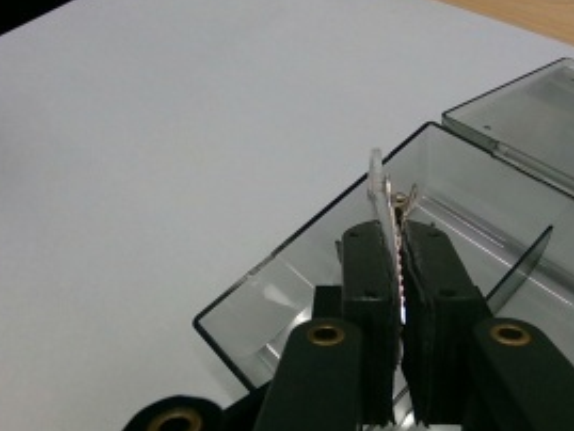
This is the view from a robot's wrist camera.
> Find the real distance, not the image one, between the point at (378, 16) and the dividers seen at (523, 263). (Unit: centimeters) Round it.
about 23 centimetres
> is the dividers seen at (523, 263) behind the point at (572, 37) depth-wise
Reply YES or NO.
NO
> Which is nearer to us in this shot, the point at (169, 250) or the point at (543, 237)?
the point at (543, 237)
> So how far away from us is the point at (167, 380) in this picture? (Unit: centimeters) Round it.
about 19 centimetres
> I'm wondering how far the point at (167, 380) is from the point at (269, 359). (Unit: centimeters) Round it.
about 4 centimetres
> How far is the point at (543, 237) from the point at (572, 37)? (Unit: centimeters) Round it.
about 22 centimetres
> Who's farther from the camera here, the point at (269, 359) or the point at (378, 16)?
the point at (378, 16)
